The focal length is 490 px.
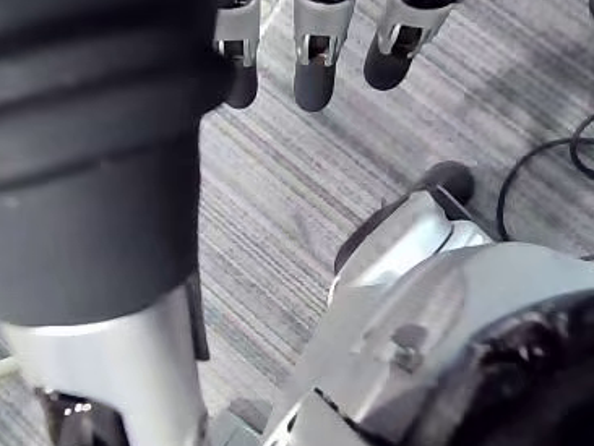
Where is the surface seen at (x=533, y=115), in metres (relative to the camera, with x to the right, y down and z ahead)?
(0.248, -0.114, 0.551)

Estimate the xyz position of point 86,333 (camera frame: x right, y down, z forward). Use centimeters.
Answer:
(-2.6, 1.4, 5.9)

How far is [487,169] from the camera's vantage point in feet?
1.84

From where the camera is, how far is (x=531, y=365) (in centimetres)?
10.6

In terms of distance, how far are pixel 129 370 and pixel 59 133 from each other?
33 millimetres

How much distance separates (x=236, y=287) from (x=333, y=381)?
475mm

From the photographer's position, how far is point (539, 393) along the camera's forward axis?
0.337 feet

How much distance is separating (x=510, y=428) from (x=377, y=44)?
12.4 centimetres

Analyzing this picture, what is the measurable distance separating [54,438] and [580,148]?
590 mm

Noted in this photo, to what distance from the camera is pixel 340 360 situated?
0.16 m

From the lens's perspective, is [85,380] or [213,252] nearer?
[85,380]

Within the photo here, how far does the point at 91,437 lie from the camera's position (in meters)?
0.07

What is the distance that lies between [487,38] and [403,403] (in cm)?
53.2

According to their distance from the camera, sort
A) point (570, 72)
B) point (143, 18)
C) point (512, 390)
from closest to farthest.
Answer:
point (143, 18)
point (512, 390)
point (570, 72)

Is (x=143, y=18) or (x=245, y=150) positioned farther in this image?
(x=245, y=150)

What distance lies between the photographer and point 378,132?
1.884ft

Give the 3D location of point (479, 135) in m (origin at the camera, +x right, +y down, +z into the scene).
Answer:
(0.197, -0.096, 0.560)

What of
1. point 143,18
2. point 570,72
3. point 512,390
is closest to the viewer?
point 143,18

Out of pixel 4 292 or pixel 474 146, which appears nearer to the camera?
pixel 4 292

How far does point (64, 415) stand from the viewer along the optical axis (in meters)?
0.07

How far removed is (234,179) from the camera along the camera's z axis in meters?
0.60

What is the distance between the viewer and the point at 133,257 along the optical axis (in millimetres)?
57
